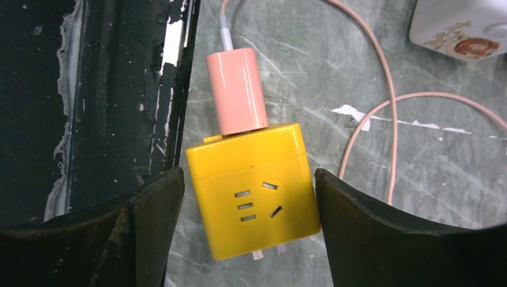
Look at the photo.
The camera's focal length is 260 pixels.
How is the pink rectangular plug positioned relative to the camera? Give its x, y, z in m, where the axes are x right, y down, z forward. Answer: -0.013, -0.036, 0.132
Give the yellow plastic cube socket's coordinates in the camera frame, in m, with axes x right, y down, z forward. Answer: -0.005, 0.012, 0.128
